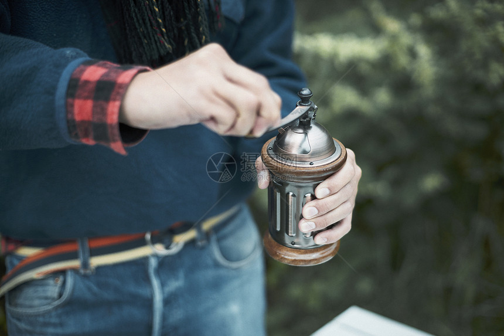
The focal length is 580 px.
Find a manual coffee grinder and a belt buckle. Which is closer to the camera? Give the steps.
Manual coffee grinder: pixel (298, 185), depth ≈ 64.7 cm
Belt buckle: pixel (163, 248), depth ≈ 85.4 cm
Depths: 64.7 < 85.4
Closer: manual coffee grinder
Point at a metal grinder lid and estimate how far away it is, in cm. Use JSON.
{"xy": [306, 138], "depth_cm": 63.9}
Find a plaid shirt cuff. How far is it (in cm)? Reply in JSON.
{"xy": [100, 104], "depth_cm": 55.7}
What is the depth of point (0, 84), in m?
0.575
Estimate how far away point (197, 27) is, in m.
0.698
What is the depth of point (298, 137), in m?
0.640
